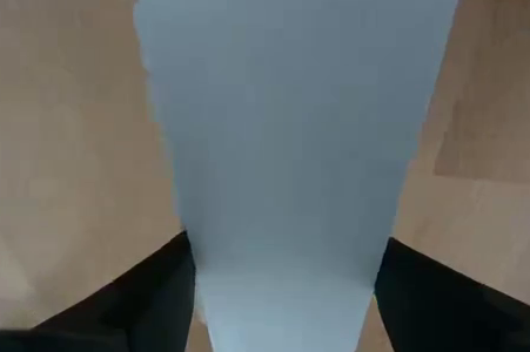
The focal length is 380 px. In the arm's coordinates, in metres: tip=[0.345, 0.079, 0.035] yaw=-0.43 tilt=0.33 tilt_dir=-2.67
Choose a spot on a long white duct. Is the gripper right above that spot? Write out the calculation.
Long white duct: at (290, 54)
Going straight down, the gripper lands at: (284, 248)
Gap right in the image ≈ -0.001 m
Gap up in the image ≈ 0.059 m
Image right, in the arm's axes = (cos(yaw), sin(yaw)) = (cos(-0.43), sin(-0.43)) = (0.909, -0.417)
Image up, in the arm's axes = (-sin(yaw), cos(yaw)) = (0.417, 0.909)
Move = gap right × image right + gap up × image up = -0.001 × (0.909, -0.417) + 0.059 × (0.417, 0.909) = (0.024, 0.054) m
New position = tip + move = (0.345, 0.079) + (0.024, 0.054) = (0.369, 0.133) m
Distance to move = √(0.024² + 0.054²) = 0.059 m
Lined up (within 0.02 m)? 0.059 ≥ 0.02, so no
